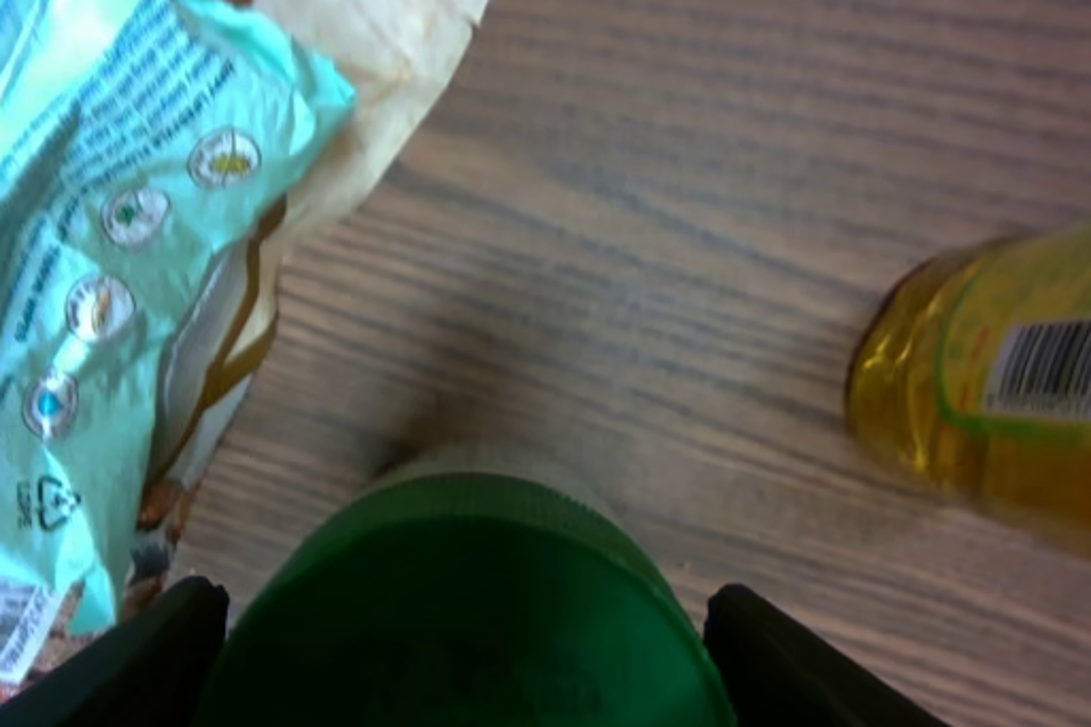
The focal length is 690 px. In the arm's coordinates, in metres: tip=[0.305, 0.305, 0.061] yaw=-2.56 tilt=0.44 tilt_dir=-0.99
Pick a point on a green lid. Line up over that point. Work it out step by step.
Green lid: pixel (466, 623)
Going straight down, the gripper lands at: (479, 618)
Offset right in the picture ≈ -0.001 m
Offset up in the picture ≈ 0.007 m
Picture right, in the arm's axes = (cos(yaw), sin(yaw)) = (cos(-2.56), sin(-2.56)) = (-0.836, -0.549)
Picture up, in the arm's axes = (-sin(yaw), cos(yaw)) = (0.549, -0.836)
Move = offset right × picture right + offset up × picture up = -0.001 × (-0.836, -0.549) + 0.007 × (0.549, -0.836) = (0.005, -0.005) m
New position = tip + move = (0.305, 0.305) + (0.005, -0.005) = (0.310, 0.300) m
Length of the move = √(0.005² + (-0.005)²) = 0.007 m
Lined up to begin with (within 0.02 m)? 0.007 < 0.02, so yes
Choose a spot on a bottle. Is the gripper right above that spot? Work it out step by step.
Bottle: pixel (1009, 366)
Going straight down, the gripper lands at: (479, 618)
Offset right in the picture ≈ 0.088 m
Offset up in the picture ≈ 0.036 m
Picture right, in the arm's axes = (cos(yaw), sin(yaw)) = (cos(-2.56), sin(-2.56)) = (-0.836, -0.549)
Picture up, in the arm's axes = (-sin(yaw), cos(yaw)) = (0.549, -0.836)
Move = offset right × picture right + offset up × picture up = 0.088 × (-0.836, -0.549) + 0.036 × (0.549, -0.836) = (-0.054, -0.078) m
New position = tip + move = (0.305, 0.305) + (-0.054, -0.078) = (0.251, 0.227) m
Length of the move = √((-0.054)² + (-0.078)²) = 0.095 m
Lined up (within 0.02 m)? 0.095 ≥ 0.02, so no
